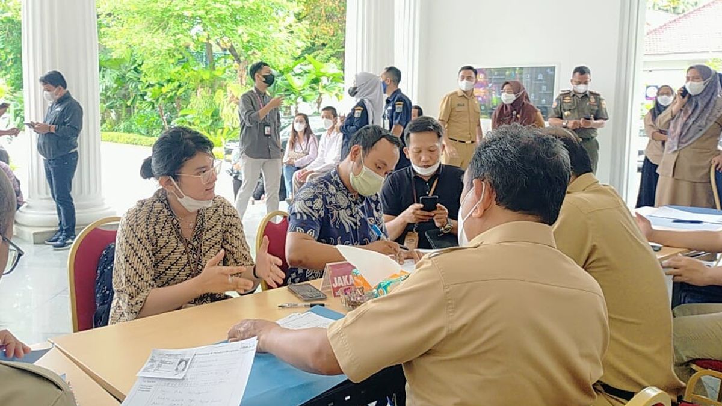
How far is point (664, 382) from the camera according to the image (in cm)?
174

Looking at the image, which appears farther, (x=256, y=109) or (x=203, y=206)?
(x=256, y=109)

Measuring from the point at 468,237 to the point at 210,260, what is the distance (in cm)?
104

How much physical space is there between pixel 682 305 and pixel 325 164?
5.13m

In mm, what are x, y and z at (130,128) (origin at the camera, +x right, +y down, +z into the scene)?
(-4413, -1431, 11820)

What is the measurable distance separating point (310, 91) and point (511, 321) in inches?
414

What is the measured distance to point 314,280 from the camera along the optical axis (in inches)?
87.0

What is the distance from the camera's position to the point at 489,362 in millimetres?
1102

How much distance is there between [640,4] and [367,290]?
6.32 metres

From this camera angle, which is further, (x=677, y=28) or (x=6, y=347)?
(x=677, y=28)

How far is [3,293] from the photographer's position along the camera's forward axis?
403 cm

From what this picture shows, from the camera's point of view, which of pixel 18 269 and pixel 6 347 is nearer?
pixel 6 347

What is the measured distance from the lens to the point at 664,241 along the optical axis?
279 centimetres

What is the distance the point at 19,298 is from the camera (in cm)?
395

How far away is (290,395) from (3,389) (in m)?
0.72

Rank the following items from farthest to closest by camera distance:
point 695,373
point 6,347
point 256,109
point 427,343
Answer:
point 256,109
point 695,373
point 6,347
point 427,343

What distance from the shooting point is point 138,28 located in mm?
11523

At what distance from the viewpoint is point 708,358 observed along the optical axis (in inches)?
82.9

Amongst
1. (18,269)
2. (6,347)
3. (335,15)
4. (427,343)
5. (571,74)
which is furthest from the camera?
(335,15)

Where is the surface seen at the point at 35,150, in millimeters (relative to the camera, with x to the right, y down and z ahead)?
(-2928, -477, 5551)

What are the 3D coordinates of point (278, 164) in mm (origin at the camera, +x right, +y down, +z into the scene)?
(-830, -387, 6188)

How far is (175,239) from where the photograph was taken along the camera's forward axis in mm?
2064

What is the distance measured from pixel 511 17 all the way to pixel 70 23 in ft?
16.9
